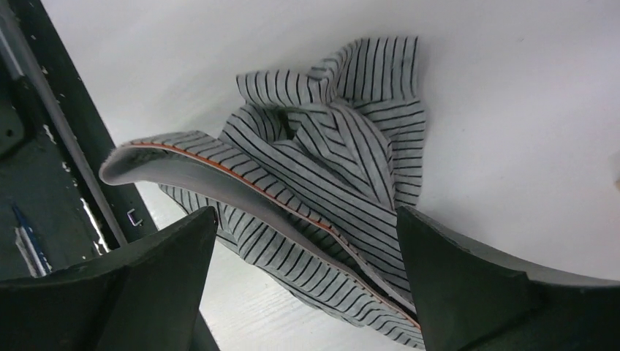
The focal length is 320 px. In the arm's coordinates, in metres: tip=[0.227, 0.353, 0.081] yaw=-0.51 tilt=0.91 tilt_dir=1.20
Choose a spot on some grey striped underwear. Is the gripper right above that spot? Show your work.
Grey striped underwear: pixel (306, 173)
Going straight down, the gripper lands at: (312, 207)
Error right in the picture ≈ -0.005 m
Error up in the picture ≈ 0.019 m
Picture right, in the arm's axes = (cos(yaw), sin(yaw)) = (cos(-0.51), sin(-0.51)) = (0.873, -0.488)
Picture up, in the arm's axes = (-sin(yaw), cos(yaw)) = (0.488, 0.873)
Move = error right · picture right + error up · picture up = -0.005 · (0.873, -0.488) + 0.019 · (0.488, 0.873) = (0.005, 0.019) m
Goal = tip + move = (0.227, 0.353) + (0.005, 0.019) = (0.232, 0.372) m
Distance to move = √(0.005² + 0.019²) = 0.01965 m
Lined up (within 0.02 m)? 0.01965 < 0.02, so yes
